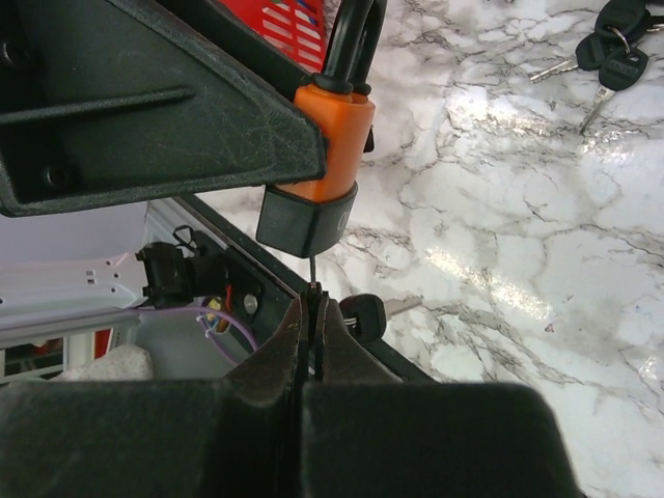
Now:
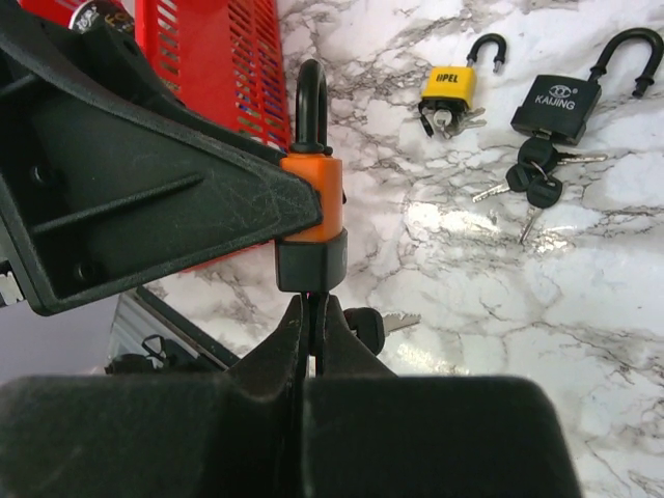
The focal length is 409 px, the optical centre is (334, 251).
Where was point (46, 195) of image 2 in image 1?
moved
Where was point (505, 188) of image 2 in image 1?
[573, 65]
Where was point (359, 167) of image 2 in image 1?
[399, 42]
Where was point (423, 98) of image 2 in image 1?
out of view
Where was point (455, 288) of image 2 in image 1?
[497, 185]
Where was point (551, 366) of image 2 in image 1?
[594, 272]
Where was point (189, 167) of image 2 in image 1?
moved
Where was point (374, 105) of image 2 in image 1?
out of view
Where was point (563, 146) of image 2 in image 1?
[659, 8]
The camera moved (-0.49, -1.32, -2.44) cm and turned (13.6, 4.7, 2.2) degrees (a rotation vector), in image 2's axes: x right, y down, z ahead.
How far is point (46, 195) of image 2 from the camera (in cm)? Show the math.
Match in image 1: it moved, so can't triangulate
Depth ≈ 11.6 cm
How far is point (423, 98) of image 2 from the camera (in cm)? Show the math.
Match in image 1: out of view, so can't triangulate
Depth ≈ 41.3 cm
